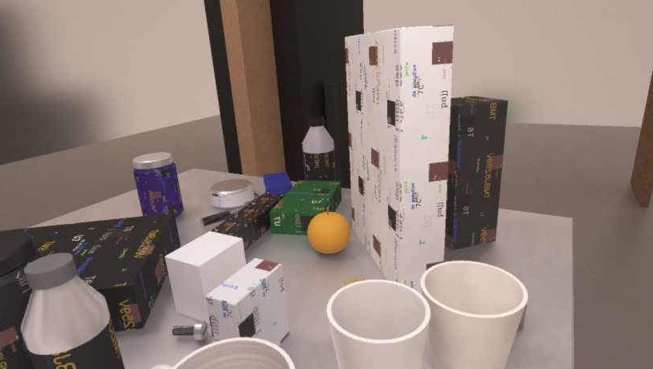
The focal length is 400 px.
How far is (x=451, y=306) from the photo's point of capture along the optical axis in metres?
0.37

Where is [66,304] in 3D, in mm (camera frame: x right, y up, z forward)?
(-185, -85, 281)

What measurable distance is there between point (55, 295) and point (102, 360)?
0.208ft

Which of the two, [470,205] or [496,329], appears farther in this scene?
[470,205]

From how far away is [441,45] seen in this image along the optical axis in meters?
0.38

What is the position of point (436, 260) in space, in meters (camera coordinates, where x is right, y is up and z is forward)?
(0.124, -0.086, 0.451)

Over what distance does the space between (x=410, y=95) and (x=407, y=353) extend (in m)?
0.23

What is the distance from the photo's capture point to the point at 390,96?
1.335 feet

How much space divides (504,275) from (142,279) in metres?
0.37

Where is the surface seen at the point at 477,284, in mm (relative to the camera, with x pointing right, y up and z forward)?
(139, -92, 366)

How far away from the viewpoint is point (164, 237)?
1.759ft

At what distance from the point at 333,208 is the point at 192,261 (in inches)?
12.47

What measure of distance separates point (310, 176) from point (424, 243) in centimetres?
36.8

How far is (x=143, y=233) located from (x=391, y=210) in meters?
0.33

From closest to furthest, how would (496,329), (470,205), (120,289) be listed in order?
(496,329), (120,289), (470,205)

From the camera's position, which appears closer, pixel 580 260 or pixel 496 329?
pixel 496 329

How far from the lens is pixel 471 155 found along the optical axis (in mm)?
516

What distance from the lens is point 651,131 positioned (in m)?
2.10

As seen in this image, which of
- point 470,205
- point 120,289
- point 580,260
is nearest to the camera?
point 120,289

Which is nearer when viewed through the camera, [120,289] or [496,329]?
[496,329]

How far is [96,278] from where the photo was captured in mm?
428

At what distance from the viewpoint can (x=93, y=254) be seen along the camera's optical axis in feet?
1.58

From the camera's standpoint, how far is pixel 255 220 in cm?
61.0
